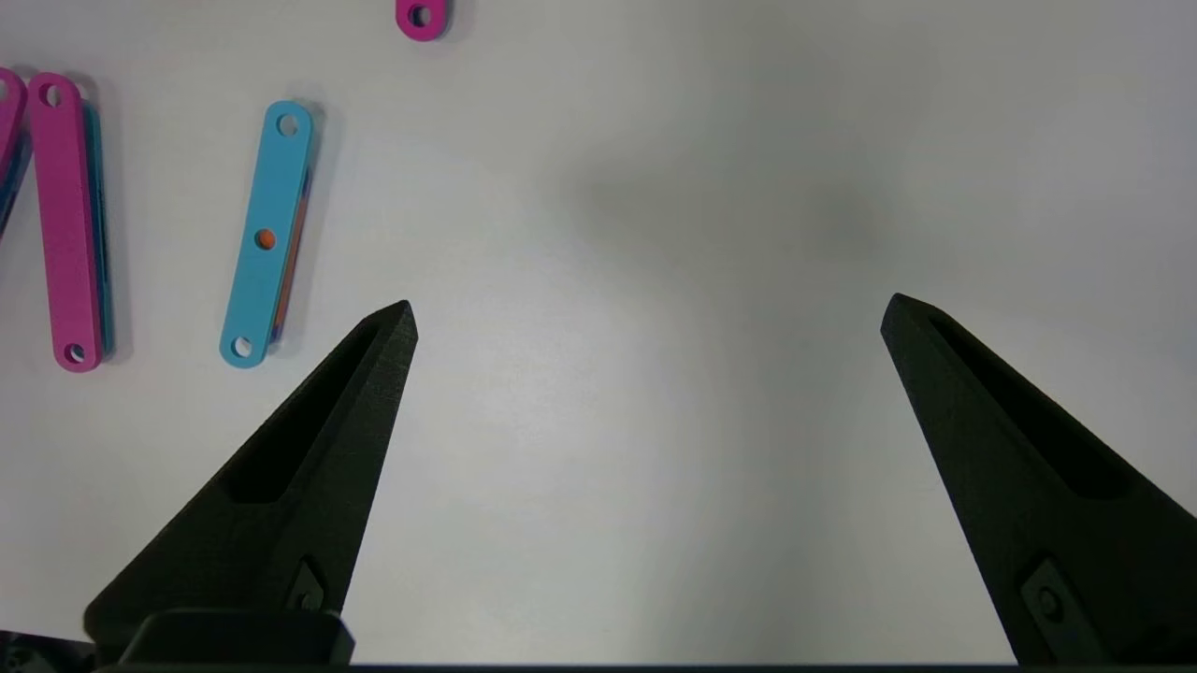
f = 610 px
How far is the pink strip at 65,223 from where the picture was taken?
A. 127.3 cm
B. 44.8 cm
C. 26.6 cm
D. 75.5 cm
C
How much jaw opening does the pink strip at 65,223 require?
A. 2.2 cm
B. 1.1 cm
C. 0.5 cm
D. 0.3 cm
A
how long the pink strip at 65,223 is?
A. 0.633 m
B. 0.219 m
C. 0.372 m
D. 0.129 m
D
